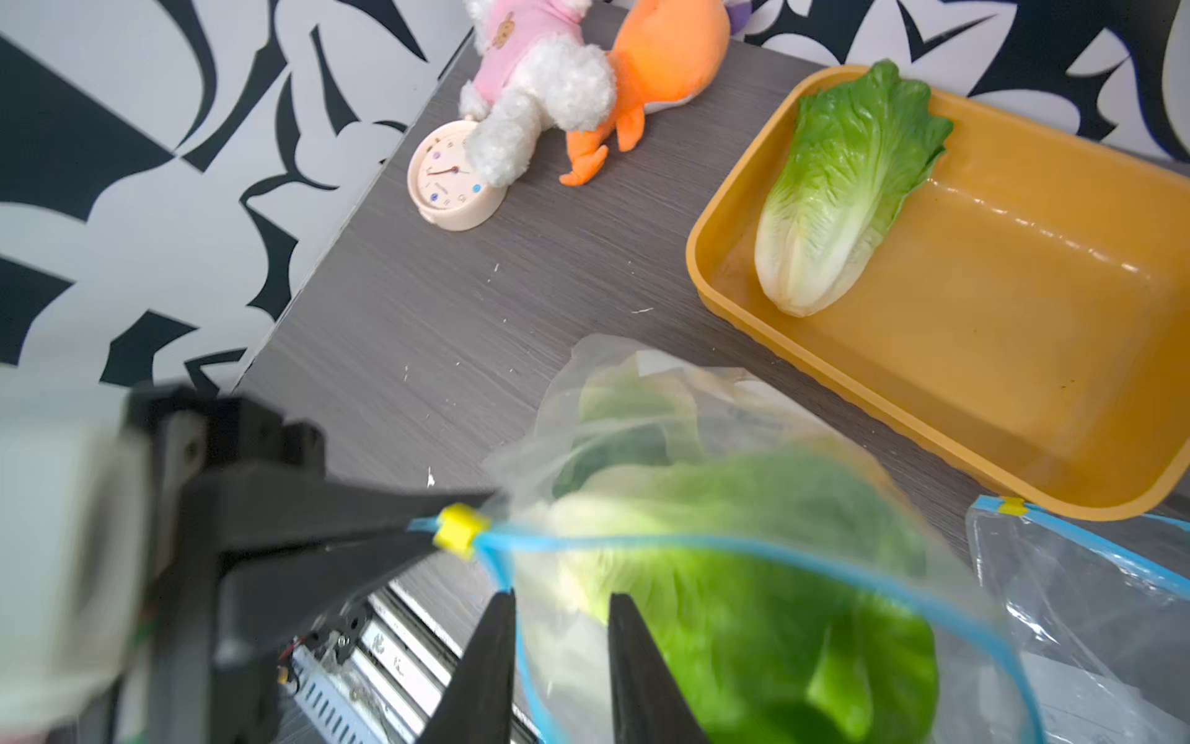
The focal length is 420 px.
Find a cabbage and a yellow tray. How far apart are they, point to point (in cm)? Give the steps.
Cabbage: pixel (869, 137), depth ≈ 31.5 cm
Yellow tray: pixel (1006, 336), depth ≈ 35.0 cm
Difference across the image ≈ 19.6 cm
Depth difference = 35.0 - 31.5 = 3.5 cm
Total distance = √(difference across the image² + depth difference²) = √(19.6² + 3.5²) = 19.9 cm
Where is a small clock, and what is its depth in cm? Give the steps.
Position in the image: (452, 194)
Opposite edges: (431, 133), (474, 225)
Apparent size = √((474 - 431)² + (225 - 133)²) = 102 px
Real size ≈ 13.2 cm
Depth = focal length × real size / apparent size = 420 × 13.2 / 102 = 54.4 cm
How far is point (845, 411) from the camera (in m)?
0.376
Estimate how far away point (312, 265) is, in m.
0.640
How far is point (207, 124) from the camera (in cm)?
47.1
